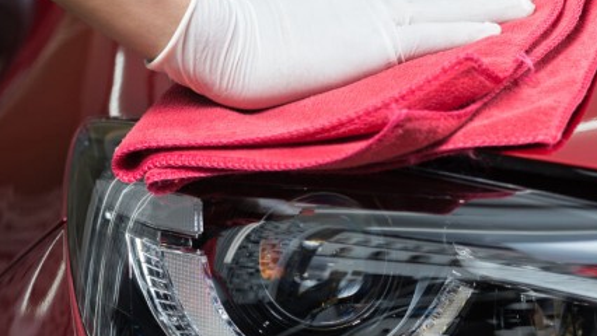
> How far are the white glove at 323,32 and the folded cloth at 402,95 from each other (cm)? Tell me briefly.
About 13.1 cm apart.
